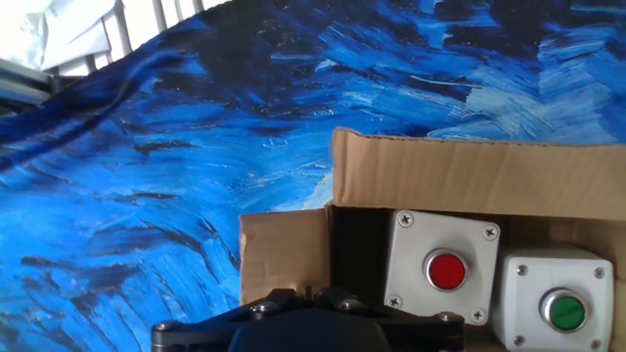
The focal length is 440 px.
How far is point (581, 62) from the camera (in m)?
0.39
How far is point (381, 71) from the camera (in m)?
0.40
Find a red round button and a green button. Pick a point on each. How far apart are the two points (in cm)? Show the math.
Red round button: at (446, 269), depth: about 25.7 cm
Green button: at (568, 309), depth: about 26.1 cm
Offset across the image: about 7.7 cm
Depth offset = 26.1 - 25.7 = 0.4 cm
Total distance = sqrt(offset across the image^2 + depth offset^2) = sqrt(7.7^2 + 0.4^2) = 7.7 cm
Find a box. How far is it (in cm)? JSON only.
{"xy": [544, 189], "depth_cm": 23.1}
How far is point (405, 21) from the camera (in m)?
0.40
